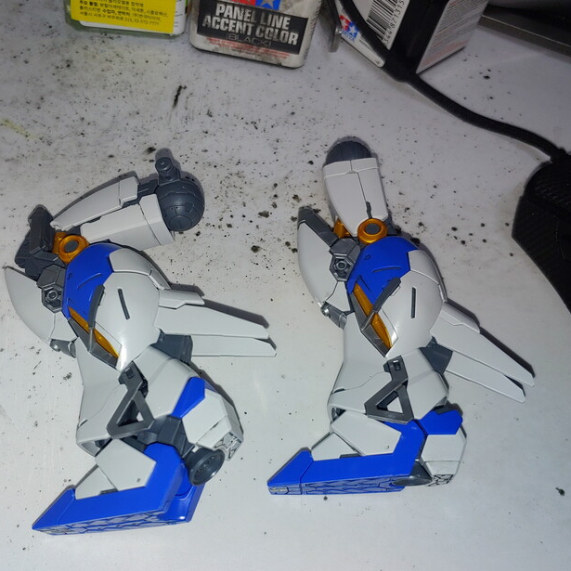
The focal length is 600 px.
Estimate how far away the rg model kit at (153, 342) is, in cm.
14.4
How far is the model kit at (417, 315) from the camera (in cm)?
15.9
